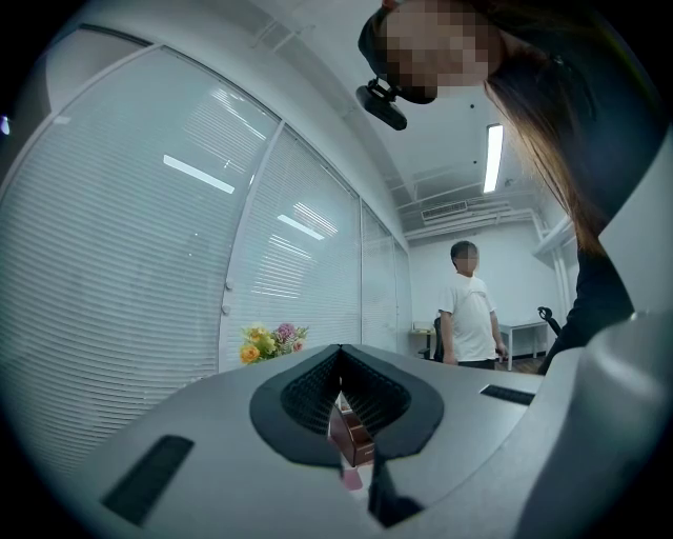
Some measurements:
> Where along the depth axis is the spot at pixel (274, 268), counting from the camera?
A. 139 centimetres
B. 75 centimetres
B
> Where along the depth axis is the spot at pixel (340, 234), counting from the camera?
A. 124 centimetres
B. 12 centimetres
C. 27 centimetres
D. 57 centimetres
A
> Where along the depth axis is the spot at pixel (387, 343), counting from the camera?
A. 74 centimetres
B. 174 centimetres
C. 113 centimetres
B
> Where along the depth axis is the spot at pixel (319, 256), counting from the camera?
A. 48 centimetres
B. 102 centimetres
B
> Where along the depth axis is the spot at pixel (385, 167), counting from the camera?
A. 370 centimetres
B. 222 centimetres
C. 618 centimetres
D. 1033 centimetres
B
